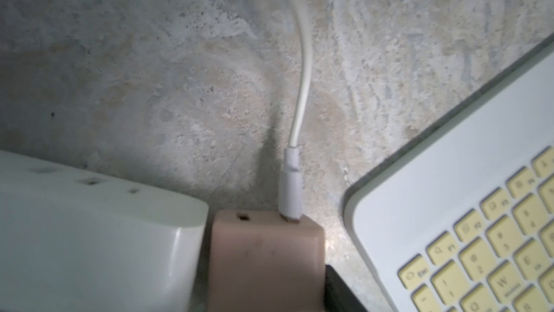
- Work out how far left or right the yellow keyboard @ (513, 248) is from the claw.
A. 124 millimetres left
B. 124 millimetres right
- B. 124 millimetres right
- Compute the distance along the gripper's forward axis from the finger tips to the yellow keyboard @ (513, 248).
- 15 millimetres
